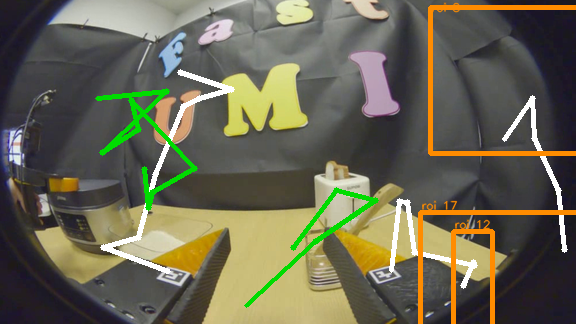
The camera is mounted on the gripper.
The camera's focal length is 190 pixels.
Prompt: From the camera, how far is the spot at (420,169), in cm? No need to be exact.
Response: Roughly 59 cm.

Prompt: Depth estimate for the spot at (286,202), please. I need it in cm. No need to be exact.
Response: Looks like 73 cm.

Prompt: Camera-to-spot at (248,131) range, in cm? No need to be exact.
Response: About 73 cm.

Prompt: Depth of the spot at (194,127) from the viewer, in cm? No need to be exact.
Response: Somewhere near 79 cm.

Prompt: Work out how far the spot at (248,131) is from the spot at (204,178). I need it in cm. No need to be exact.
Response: Around 31 cm, point to point.

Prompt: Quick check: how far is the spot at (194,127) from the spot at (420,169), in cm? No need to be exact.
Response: About 98 cm, straight-line.

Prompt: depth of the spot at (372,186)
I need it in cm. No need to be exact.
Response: Its depth is about 66 cm.

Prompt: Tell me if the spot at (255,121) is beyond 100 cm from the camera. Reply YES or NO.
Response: NO

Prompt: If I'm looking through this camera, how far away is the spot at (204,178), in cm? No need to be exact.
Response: It's roughly 77 cm from the lens.

